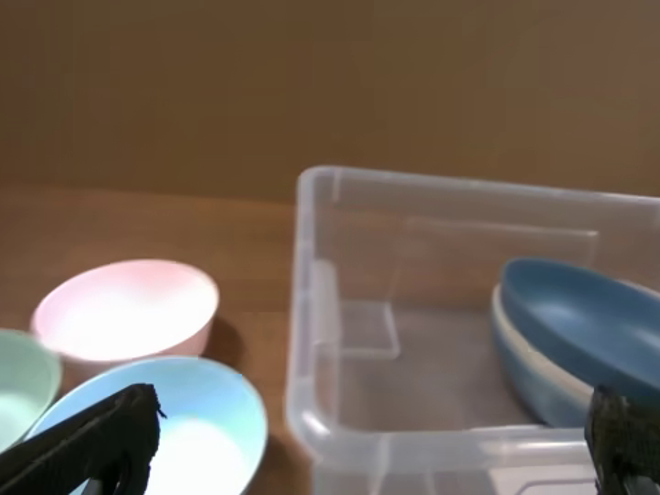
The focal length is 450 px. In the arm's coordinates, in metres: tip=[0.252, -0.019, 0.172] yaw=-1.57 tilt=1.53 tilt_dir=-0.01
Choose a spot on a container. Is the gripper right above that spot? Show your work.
Container: at (312, 343)
Going straight down, the gripper lands: below the picture
Offset right in the picture ≈ -0.019 m
Offset up in the picture ≈ 0.077 m
Picture right, in the arm's axes = (cos(yaw), sin(yaw)) = (cos(-1.57), sin(-1.57)) = (0.001, -1.000)
Picture up, in the arm's axes = (-sin(yaw), cos(yaw)) = (1.000, 0.001)
Move = offset right × picture right + offset up × picture up = -0.019 × (0.001, -1.000) + 0.077 × (1.000, 0.001) = (0.077, 0.019) m
Target = tip + move = (0.252, -0.019) + (0.077, 0.019) = (0.329, 0.000) m
Length of the move = √(0.077² + 0.019²) = 0.079 m
Lined up (within 0.02 m)? 0.079 ≥ 0.02, so no
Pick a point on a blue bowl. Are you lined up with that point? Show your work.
Blue bowl: at (635, 337)
Going straight down, the gripper lands: below the picture
Offset right in the picture ≈ 0.258 m
Offset up in the picture ≈ 0.245 m
Picture right, in the arm's axes = (cos(yaw), sin(yaw)) = (cos(-1.57), sin(-1.57)) = (0.001, -1.000)
Picture up, in the arm's axes = (-sin(yaw), cos(yaw)) = (1.000, 0.001)
Move = offset right × picture right + offset up × picture up = 0.258 × (0.001, -1.000) + 0.245 × (1.000, 0.001) = (0.245, -0.258) m
Target = tip + move = (0.252, -0.019) + (0.245, -0.258) = (0.497, -0.277) m
Length of the move = √(0.245² + (-0.258)²) = 0.356 m
Lined up (within 0.02 m)? 0.356 ≥ 0.02, so no
